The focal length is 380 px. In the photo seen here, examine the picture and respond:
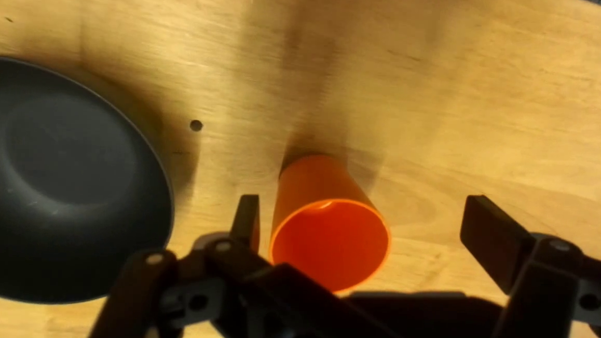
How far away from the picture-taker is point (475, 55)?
27.8 cm

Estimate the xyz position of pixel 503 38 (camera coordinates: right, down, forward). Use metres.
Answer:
(0.144, -0.093, 0.274)

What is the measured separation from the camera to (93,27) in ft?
0.810

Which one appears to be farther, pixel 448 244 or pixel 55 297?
pixel 448 244

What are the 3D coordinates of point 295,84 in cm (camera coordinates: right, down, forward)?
(-0.4, -6.1, 27.6)

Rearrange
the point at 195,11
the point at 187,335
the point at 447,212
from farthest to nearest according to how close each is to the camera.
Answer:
the point at 187,335
the point at 447,212
the point at 195,11

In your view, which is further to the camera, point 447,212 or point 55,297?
point 447,212

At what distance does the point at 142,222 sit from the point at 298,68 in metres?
0.163

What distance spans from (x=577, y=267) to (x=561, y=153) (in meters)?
0.260

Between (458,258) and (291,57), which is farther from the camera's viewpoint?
(458,258)

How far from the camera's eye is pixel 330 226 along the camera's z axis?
0.300 metres

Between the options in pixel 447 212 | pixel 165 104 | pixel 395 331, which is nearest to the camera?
pixel 395 331

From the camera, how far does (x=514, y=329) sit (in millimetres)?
74

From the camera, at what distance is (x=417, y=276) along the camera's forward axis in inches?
14.64

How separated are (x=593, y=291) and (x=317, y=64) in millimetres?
205

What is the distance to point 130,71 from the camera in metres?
0.261

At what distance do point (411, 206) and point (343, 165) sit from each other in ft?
0.245

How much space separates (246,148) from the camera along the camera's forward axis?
0.967ft

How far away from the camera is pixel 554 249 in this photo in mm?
115

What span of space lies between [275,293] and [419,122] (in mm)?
242

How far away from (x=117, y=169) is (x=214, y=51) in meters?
0.120

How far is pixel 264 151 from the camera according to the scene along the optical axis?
0.298 meters

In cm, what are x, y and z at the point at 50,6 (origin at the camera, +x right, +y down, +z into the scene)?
(-16.0, -10.4, 23.9)
